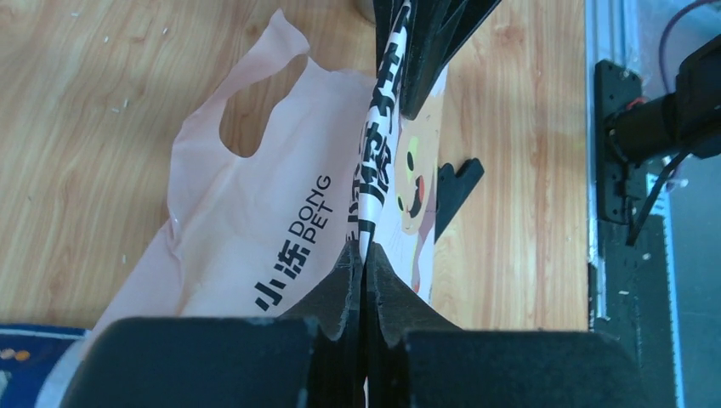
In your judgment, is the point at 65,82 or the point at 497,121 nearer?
the point at 65,82

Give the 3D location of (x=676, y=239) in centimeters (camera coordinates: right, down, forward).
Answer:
(37.0, 3.8, 43.5)

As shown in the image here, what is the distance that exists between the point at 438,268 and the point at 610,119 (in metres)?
0.28

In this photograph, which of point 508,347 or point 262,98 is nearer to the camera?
point 508,347

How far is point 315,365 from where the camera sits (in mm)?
37

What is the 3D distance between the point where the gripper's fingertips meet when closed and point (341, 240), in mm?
19

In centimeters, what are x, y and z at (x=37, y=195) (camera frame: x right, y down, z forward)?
(-20.6, -0.7, 22.7)

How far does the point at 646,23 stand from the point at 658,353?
431 mm

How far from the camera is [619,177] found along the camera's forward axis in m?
0.41

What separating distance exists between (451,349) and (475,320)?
0.32 meters

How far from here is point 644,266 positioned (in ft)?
1.33

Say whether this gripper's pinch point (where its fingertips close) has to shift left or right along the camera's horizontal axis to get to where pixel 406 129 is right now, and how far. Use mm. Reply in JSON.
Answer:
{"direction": "right", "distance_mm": 20}

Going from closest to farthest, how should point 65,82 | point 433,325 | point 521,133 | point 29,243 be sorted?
point 433,325
point 29,243
point 65,82
point 521,133

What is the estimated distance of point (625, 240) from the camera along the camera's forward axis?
0.40m

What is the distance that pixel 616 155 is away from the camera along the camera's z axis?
0.41m

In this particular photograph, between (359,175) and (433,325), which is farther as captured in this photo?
(359,175)

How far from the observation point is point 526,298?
1.135ft

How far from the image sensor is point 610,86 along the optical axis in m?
0.43

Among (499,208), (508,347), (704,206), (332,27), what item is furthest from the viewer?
(704,206)

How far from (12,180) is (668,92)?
2.263ft

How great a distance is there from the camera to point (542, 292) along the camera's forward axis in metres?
0.35

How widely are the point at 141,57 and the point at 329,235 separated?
0.21m

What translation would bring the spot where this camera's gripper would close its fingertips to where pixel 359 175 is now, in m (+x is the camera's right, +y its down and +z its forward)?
(-0.001, -0.029, -0.016)

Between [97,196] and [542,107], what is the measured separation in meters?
0.42

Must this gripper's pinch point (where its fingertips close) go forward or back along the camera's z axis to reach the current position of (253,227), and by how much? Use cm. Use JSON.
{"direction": "forward", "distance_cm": 2.7}

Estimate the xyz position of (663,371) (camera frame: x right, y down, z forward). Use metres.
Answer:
(0.315, 0.174, 0.386)

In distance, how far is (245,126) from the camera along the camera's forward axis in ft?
0.92
